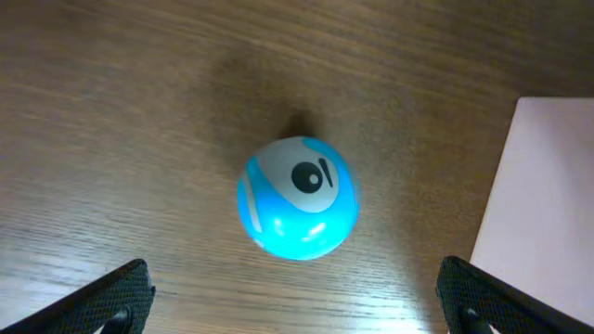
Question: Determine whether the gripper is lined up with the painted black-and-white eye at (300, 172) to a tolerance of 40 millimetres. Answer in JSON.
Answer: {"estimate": true}

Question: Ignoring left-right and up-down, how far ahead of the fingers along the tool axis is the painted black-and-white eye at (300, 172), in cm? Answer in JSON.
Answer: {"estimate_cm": 4.1}

